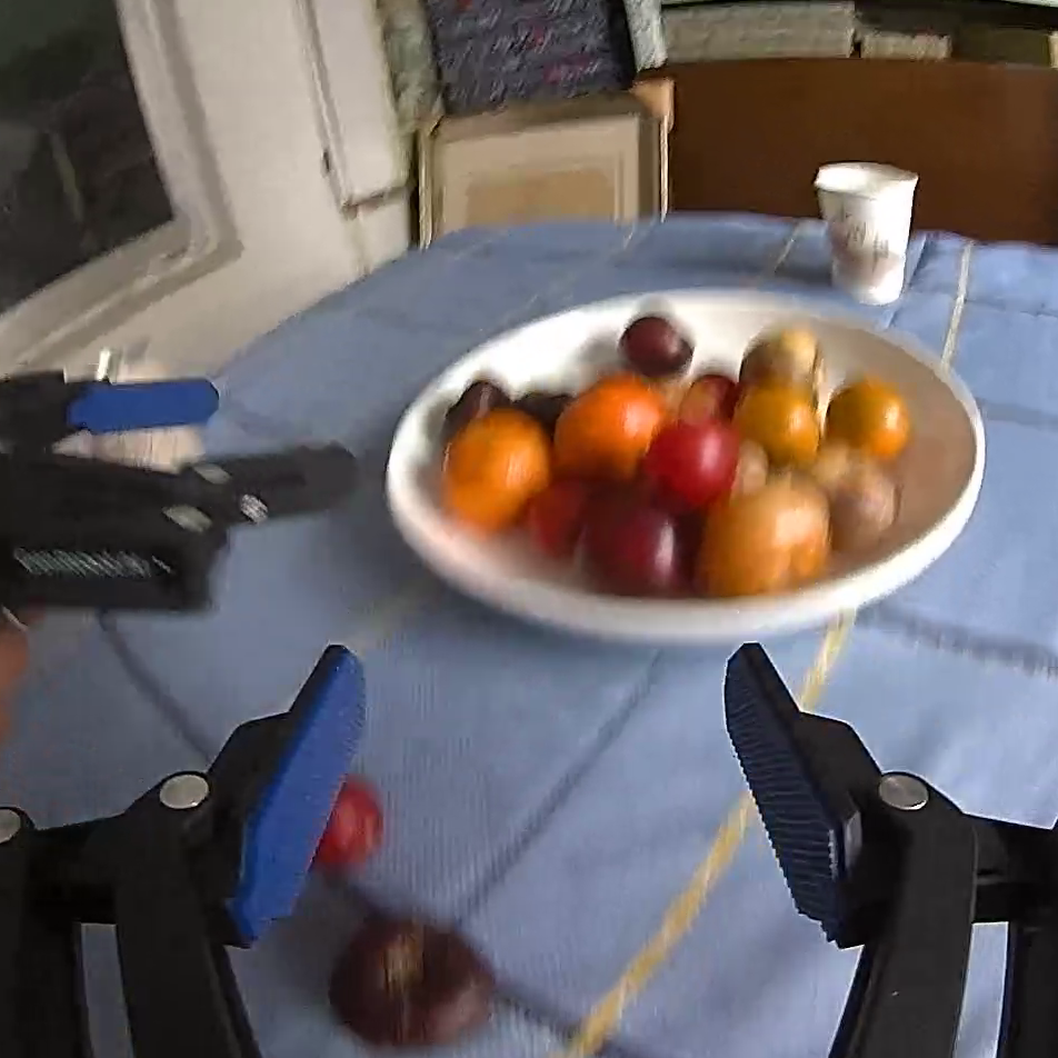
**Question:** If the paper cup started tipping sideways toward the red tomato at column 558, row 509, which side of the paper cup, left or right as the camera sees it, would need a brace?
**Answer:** left

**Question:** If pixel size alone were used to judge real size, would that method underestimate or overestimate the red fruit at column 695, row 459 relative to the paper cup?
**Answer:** overestimate

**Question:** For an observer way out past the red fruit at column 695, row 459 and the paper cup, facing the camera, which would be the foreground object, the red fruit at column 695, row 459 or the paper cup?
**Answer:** the paper cup

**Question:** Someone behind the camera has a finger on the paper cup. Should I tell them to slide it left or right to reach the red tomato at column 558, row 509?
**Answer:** left

